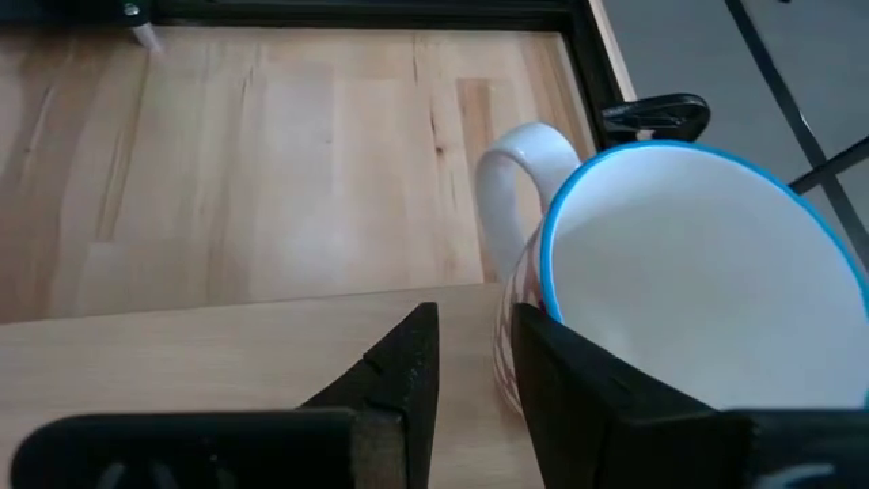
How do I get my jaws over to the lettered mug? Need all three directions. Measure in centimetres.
I'd say 6.3 centimetres right, 0.4 centimetres up and 3.0 centimetres forward.

